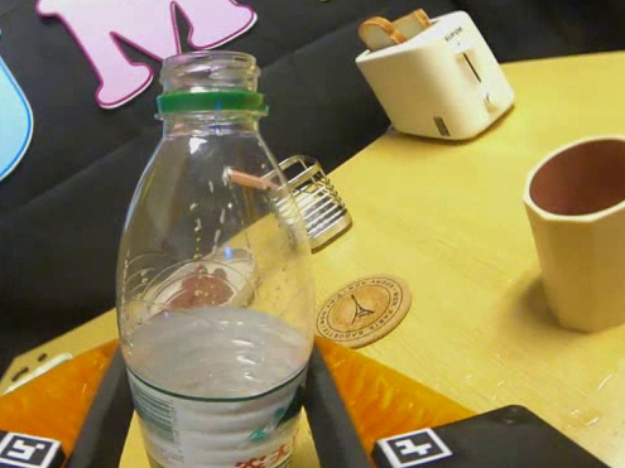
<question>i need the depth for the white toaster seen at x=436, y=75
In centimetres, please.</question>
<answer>It's roughly 47.6 centimeters from the lens.</answer>
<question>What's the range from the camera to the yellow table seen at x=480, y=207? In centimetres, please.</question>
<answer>Close to 42.3 centimeters.</answer>
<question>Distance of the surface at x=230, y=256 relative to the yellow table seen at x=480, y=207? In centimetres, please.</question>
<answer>My estimate is 37.9 centimeters.</answer>
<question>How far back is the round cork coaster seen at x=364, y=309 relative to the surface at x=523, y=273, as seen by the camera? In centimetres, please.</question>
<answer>Roughly 5.5 centimeters farther from the camera.</answer>
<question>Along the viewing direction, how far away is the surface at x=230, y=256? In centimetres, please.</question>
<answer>The camera is 10.5 centimeters from the surface at x=230, y=256.</answer>
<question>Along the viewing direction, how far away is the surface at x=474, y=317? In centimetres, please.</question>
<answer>30.8 centimeters, roughly.</answer>
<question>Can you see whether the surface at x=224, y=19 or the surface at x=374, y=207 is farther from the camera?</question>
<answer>The surface at x=224, y=19 is farther.</answer>
